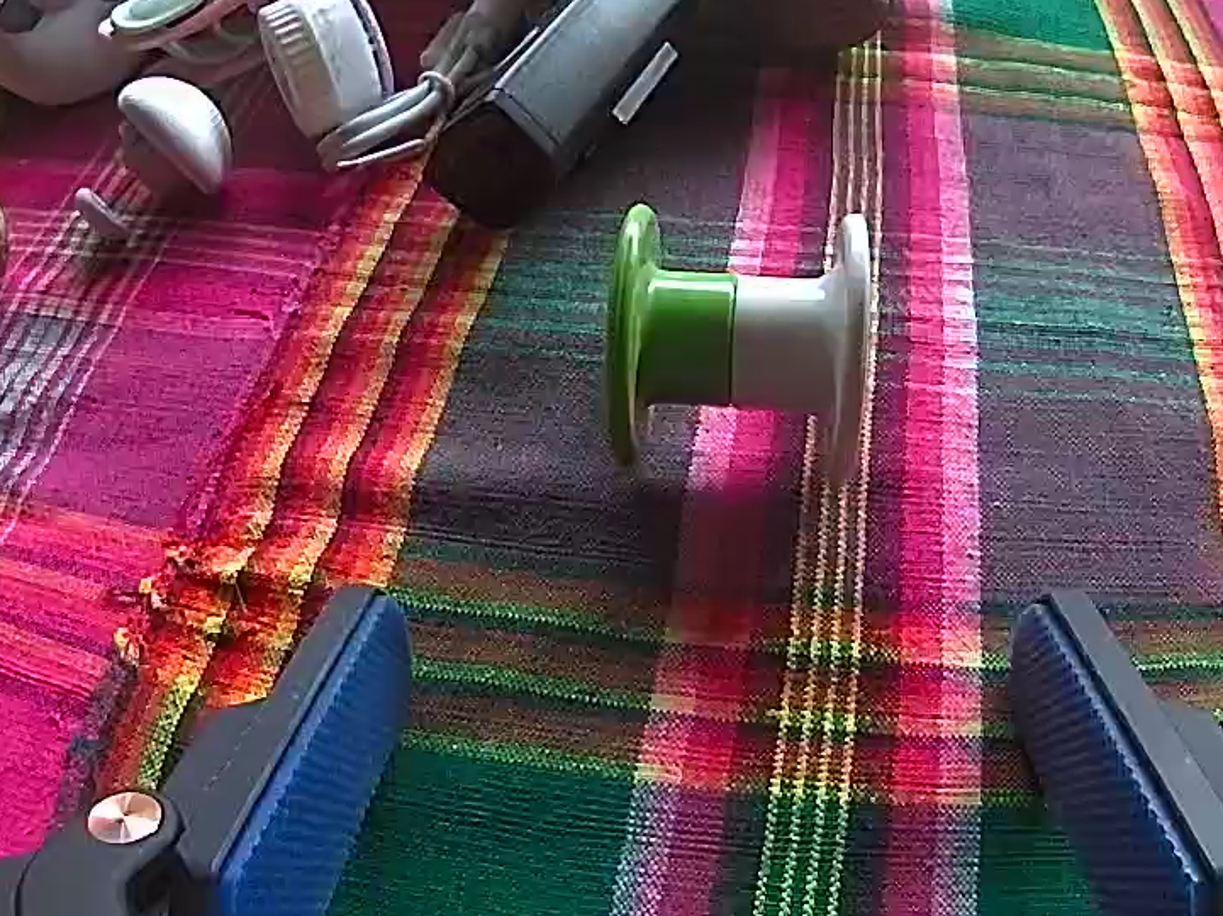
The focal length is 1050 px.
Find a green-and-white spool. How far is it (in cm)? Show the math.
Pixel: (735, 323)
Opposite edges: (603, 338), (875, 349)
Span in pixels = √((875 - 603)² + (349 - 338)²) = 272 px
True span ≈ 3.2 cm
Distance = focal length · true span / span in pixels = 1050 · 3.2 / 272 = 12.4 cm
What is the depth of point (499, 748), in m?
0.114
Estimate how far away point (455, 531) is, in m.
0.135
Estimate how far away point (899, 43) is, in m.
0.209
